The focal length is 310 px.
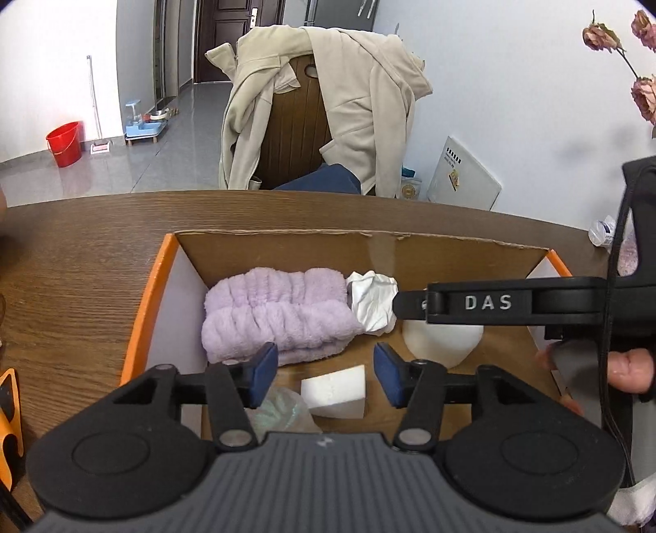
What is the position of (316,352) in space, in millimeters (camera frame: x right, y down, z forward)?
(-7, 50, 189)

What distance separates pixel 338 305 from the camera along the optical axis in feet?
0.636

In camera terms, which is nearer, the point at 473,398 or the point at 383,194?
the point at 473,398

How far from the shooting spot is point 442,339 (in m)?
0.185

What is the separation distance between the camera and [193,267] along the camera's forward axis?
0.626 feet

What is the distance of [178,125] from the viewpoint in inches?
86.21

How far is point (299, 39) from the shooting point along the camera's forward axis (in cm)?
58.6

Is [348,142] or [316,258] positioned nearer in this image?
[316,258]

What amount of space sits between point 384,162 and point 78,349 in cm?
76.1

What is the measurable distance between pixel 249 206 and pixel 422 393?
27.6cm

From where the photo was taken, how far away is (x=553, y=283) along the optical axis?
0.300 feet

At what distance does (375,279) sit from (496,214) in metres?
0.294

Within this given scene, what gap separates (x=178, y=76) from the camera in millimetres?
2708

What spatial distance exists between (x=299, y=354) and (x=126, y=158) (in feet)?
7.506

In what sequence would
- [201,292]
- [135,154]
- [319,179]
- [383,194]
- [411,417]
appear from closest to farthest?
[411,417] < [201,292] < [319,179] < [383,194] < [135,154]

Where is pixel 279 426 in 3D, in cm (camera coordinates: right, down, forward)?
(-2.1, 6.7, 12.2)

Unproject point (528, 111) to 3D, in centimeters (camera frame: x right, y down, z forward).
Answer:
(60.2, -48.2, 67.5)

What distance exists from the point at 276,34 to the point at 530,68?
74.1 centimetres

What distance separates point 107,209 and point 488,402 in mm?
374

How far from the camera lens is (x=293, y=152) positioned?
758mm

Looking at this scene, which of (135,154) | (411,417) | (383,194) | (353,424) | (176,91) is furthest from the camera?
(176,91)

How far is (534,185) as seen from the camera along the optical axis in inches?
27.74

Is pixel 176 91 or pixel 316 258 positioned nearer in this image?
pixel 316 258
